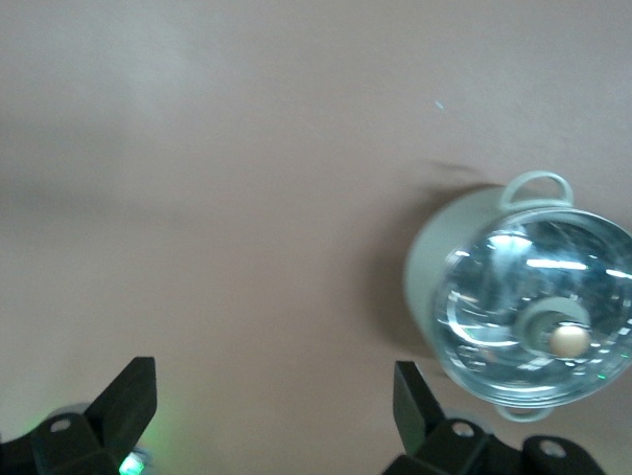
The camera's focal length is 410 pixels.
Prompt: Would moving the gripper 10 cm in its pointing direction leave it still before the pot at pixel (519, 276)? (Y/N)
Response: Y

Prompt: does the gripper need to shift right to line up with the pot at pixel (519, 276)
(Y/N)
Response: Y

